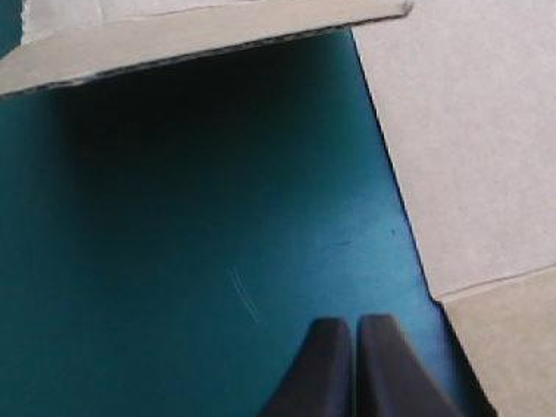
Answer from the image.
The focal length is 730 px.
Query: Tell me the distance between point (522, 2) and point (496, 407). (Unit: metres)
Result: Approximately 0.126 metres.
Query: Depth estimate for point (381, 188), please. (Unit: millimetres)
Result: Somewhere near 215 millimetres.
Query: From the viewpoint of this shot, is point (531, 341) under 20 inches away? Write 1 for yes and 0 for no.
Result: 1
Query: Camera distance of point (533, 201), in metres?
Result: I'd estimate 0.209 metres.
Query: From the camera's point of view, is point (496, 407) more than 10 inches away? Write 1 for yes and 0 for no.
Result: 0
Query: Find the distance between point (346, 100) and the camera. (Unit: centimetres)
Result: Roughly 22.4 centimetres.
